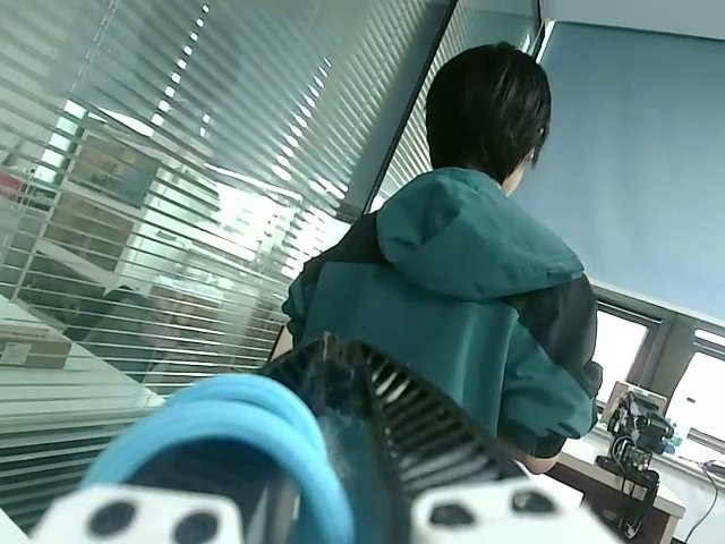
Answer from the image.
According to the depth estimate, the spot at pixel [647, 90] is 2.08 metres from the camera.
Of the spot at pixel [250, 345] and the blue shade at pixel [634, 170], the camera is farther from the blue shade at pixel [634, 170].
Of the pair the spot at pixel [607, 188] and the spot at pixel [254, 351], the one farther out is the spot at pixel [607, 188].
